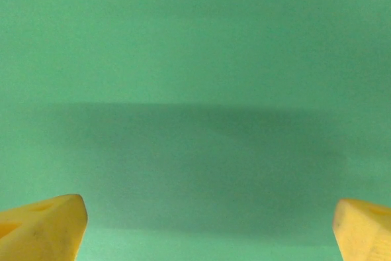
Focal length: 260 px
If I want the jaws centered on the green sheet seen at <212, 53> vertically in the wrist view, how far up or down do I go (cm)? 4.9 centimetres up.
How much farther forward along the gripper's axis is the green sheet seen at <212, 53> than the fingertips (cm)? Around 3.1 centimetres.
